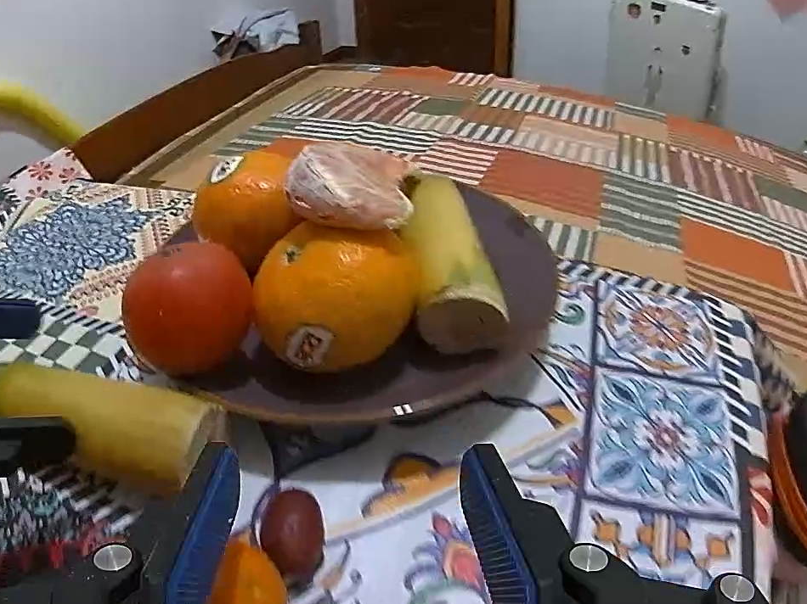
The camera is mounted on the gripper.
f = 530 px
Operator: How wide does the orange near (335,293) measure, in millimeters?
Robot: 57 mm.
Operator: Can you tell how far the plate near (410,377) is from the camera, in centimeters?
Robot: 19.2 cm.
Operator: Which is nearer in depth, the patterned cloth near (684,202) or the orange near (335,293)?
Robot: The orange.
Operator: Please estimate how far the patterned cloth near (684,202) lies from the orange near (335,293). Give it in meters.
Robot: 0.754 m.
